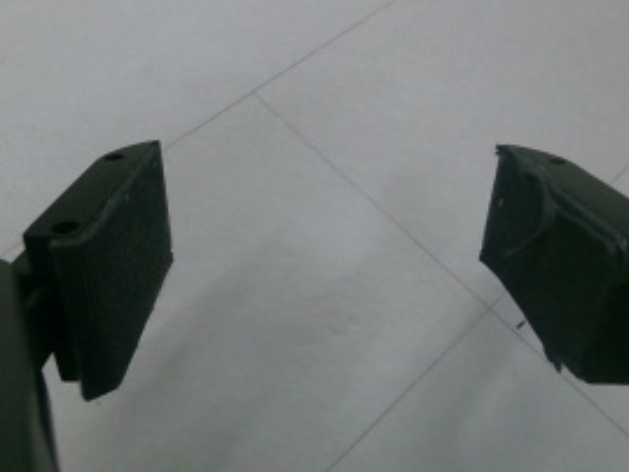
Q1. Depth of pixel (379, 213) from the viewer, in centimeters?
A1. 14.4 centimeters

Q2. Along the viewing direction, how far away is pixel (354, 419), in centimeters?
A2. 11.9 centimeters

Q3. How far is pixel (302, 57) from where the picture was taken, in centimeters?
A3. 16.8 centimeters

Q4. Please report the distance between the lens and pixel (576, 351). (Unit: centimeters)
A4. 8.6 centimeters

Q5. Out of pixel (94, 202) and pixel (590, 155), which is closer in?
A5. pixel (94, 202)

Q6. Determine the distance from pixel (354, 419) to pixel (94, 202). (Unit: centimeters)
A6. 7.6 centimeters

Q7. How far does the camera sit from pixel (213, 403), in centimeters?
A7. 11.9 centimeters

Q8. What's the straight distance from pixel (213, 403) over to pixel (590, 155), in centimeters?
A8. 13.0 centimeters

